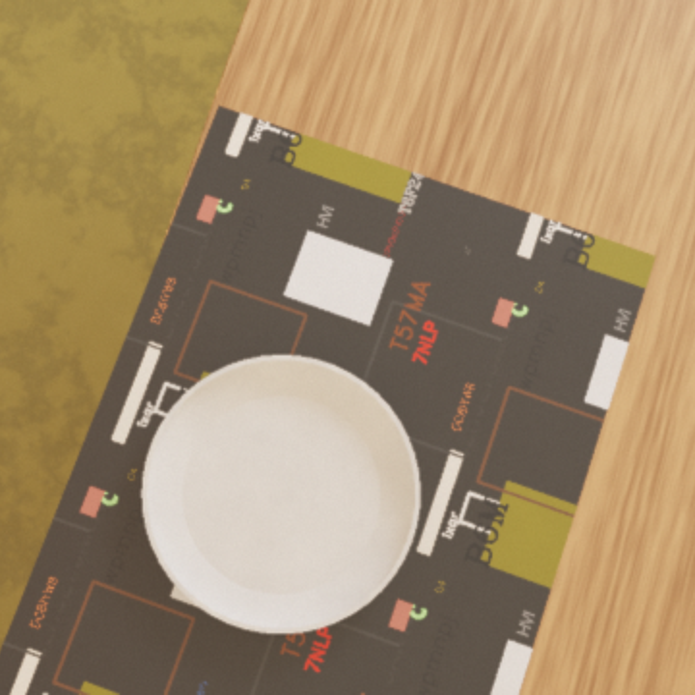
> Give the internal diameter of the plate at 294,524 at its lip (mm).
235 millimetres
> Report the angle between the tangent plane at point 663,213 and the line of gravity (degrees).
90°
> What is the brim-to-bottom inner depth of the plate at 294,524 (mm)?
21 millimetres
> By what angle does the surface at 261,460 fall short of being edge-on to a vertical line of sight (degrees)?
90°
